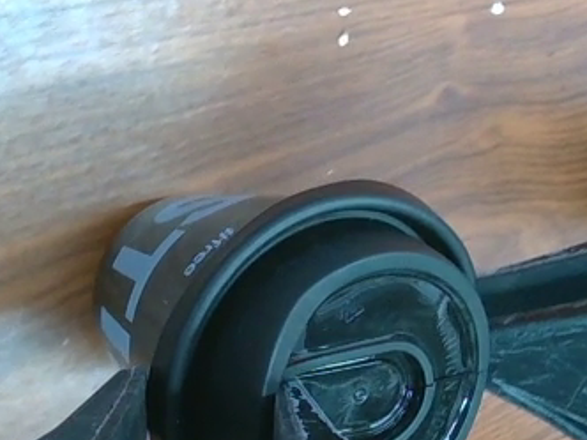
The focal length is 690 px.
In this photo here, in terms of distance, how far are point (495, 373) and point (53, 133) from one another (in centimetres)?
14.3

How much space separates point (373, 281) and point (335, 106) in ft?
0.42

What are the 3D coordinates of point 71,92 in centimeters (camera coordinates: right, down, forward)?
(-6.7, -3.8, 20.8)

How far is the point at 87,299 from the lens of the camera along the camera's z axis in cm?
22.0

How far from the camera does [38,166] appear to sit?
20.5 centimetres

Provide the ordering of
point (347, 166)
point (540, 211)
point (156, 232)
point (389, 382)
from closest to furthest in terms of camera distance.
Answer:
point (389, 382) → point (156, 232) → point (347, 166) → point (540, 211)

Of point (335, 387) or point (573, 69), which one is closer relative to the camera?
point (335, 387)

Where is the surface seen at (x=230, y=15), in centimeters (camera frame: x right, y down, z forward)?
(-2.1, -6.8, 23.4)

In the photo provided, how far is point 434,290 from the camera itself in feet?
0.51

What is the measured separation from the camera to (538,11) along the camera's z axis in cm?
31.6

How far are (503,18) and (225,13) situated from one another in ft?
0.44

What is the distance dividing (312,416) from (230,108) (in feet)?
0.48

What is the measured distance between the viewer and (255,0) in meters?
0.24

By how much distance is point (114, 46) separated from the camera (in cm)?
21.3

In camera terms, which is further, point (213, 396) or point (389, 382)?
point (389, 382)

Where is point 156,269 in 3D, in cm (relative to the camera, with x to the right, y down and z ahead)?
(-3.5, 1.3, 17.3)

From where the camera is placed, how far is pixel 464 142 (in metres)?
0.30

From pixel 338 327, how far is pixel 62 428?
0.06m

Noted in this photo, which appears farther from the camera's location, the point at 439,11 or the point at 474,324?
the point at 439,11

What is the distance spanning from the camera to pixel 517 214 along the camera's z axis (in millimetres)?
333

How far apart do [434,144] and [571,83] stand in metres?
0.09

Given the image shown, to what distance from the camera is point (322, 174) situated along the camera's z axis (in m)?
0.27

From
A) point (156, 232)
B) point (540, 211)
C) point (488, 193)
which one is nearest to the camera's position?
point (156, 232)
